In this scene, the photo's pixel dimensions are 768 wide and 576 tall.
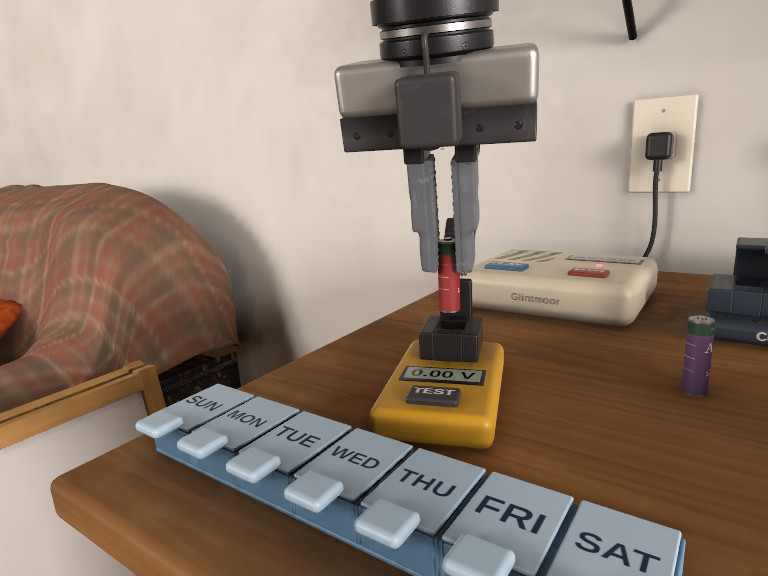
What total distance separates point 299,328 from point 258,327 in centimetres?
13.2

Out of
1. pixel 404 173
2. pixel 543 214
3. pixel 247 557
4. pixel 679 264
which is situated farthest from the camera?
pixel 404 173

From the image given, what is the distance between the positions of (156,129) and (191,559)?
3.960 feet

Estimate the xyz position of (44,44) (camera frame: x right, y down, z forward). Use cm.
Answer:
(-93.2, -66.9, 141.7)

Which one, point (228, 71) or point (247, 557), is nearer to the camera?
point (247, 557)

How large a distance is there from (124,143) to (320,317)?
28.56 inches

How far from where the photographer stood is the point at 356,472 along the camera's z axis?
8.89 inches

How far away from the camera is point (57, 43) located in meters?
1.378

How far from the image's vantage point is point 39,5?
4.543ft

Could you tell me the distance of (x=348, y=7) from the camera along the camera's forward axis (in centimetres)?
84.7

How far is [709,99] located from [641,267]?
0.259m

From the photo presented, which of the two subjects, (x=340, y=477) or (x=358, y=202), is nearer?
(x=340, y=477)

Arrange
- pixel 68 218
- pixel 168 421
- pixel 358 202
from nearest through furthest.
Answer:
pixel 168 421 → pixel 358 202 → pixel 68 218

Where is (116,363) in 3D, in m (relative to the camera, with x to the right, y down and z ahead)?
(-0.480, 0.136, 0.927)

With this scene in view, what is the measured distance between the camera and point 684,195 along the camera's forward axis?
2.096 ft

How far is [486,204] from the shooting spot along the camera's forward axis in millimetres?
791

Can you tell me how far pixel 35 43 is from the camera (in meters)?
1.443

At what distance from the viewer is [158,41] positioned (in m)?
1.140

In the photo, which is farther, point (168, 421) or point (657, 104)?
point (657, 104)

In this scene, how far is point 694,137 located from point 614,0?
0.195 meters

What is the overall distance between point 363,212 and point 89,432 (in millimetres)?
542

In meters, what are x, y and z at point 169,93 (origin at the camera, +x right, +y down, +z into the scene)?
(-0.482, -0.437, 1.161)

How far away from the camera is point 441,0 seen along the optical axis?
252mm
